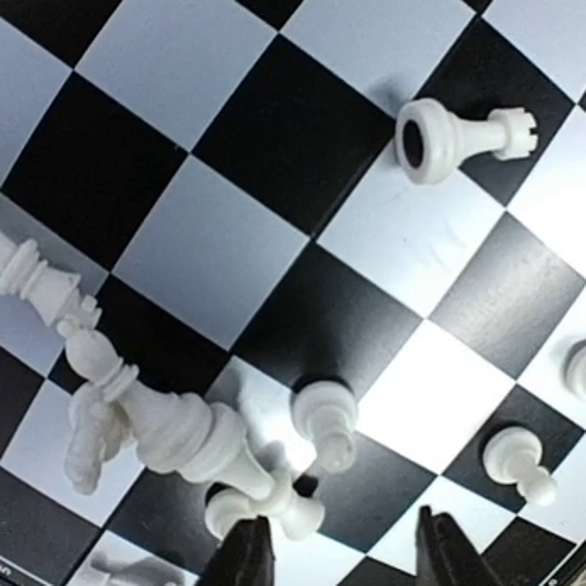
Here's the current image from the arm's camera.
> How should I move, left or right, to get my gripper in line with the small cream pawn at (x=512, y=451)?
right
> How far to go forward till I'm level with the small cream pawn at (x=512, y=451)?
about 4.0 centimeters
